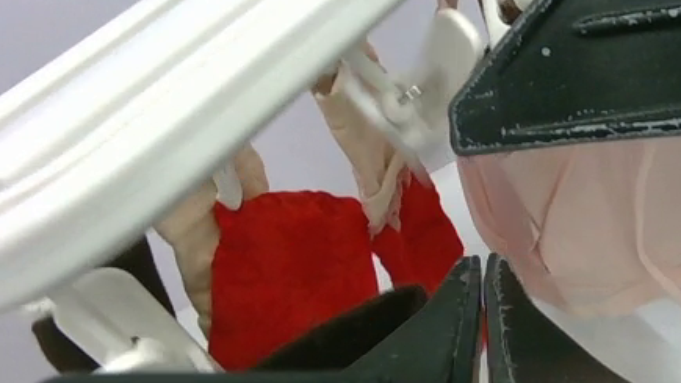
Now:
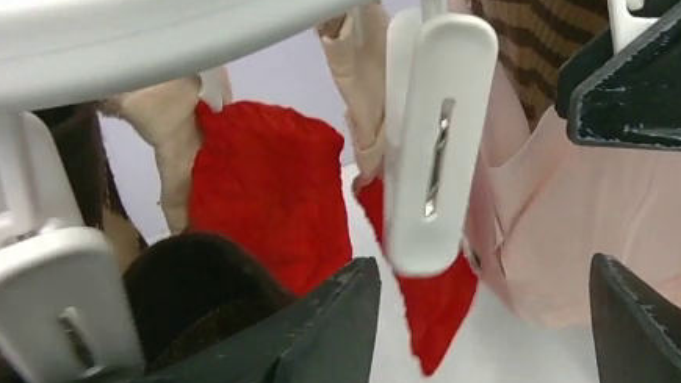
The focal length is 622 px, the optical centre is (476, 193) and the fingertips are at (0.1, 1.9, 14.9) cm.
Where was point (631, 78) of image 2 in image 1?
[497, 81]
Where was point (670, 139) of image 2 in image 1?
[548, 135]
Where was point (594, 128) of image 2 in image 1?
[473, 137]
